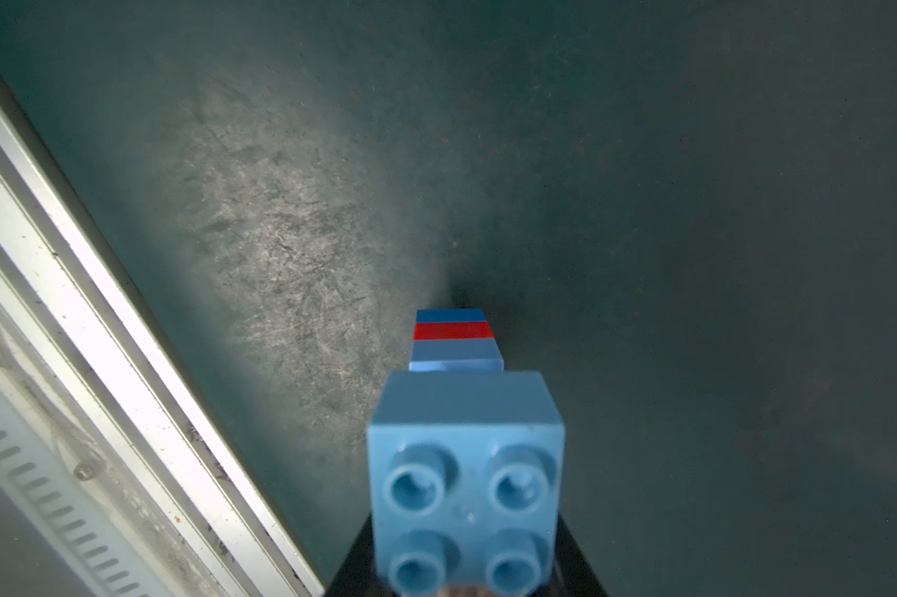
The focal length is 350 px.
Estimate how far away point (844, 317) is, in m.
0.23
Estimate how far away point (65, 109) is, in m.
0.17
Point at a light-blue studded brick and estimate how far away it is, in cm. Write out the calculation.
Position in the image: (464, 432)
Edges: (370, 484), (559, 484)
Size in pixels = 559 - 370 = 189 px
True size: about 3.1 cm
Distance from the camera = focal length * true size / size in pixels = 350 * 3.1 / 189 = 5.7 cm
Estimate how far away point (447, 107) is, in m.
0.18
